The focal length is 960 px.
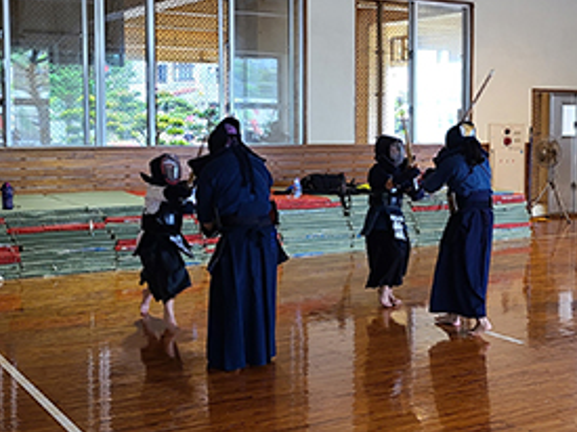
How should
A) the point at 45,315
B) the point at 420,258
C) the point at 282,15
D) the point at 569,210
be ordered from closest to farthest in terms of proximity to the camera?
the point at 45,315, the point at 420,258, the point at 282,15, the point at 569,210

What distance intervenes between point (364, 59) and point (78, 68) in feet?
11.3

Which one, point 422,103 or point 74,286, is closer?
point 74,286

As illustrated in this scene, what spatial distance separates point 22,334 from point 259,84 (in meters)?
5.43

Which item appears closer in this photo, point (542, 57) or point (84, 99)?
point (84, 99)

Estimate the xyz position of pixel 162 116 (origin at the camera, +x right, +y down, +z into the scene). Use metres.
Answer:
(-1.34, -1.09, 10.70)

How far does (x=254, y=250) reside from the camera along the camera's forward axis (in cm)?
545

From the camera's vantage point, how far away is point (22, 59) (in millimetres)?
10059

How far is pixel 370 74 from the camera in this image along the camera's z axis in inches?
467

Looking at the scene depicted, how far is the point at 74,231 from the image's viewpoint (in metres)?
8.86

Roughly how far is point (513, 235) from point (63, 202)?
4.96 m

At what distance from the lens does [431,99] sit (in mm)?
12188

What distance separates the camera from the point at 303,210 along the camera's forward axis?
9912mm

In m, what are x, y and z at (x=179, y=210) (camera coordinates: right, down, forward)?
(-0.70, -0.04, 6.44)

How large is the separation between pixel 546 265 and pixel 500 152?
12.9 ft

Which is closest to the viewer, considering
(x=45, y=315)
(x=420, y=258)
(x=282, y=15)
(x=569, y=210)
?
(x=45, y=315)

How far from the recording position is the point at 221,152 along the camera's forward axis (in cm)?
548

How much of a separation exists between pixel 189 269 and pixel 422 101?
449 cm

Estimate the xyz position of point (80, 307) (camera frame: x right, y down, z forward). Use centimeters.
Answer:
(-149, 66, 731)

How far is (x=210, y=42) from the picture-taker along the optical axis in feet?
35.8

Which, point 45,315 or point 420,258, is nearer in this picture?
point 45,315

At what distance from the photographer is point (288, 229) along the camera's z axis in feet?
32.1

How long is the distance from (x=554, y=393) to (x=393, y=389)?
85 centimetres
